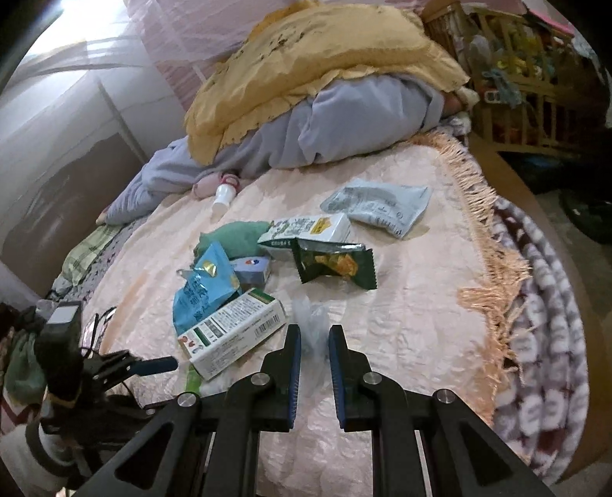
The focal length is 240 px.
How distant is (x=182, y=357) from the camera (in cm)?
25.6

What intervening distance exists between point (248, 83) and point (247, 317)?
0.47 m

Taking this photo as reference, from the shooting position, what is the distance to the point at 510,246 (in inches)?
6.54

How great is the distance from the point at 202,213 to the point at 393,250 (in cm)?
47.9

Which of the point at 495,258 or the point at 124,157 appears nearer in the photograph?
the point at 495,258

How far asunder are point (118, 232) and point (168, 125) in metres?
1.02

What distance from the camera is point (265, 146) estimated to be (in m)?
0.47

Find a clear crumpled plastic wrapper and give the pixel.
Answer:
(311, 319)

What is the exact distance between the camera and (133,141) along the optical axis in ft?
5.22

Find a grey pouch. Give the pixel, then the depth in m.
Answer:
(381, 204), 0.260 m

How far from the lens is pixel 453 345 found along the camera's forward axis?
13.5 centimetres

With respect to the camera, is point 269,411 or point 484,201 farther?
point 484,201

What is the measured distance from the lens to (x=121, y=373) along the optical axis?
0.569 feet

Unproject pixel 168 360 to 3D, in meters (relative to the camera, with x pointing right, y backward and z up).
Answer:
(-0.161, -0.221, -0.125)

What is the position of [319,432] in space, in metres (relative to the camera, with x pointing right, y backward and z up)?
(0.009, -0.131, -0.128)

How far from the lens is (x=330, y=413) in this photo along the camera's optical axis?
0.14 meters

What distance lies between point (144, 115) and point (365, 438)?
7.616 ft

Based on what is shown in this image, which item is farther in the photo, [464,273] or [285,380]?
[464,273]

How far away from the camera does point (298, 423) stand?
14.2 centimetres
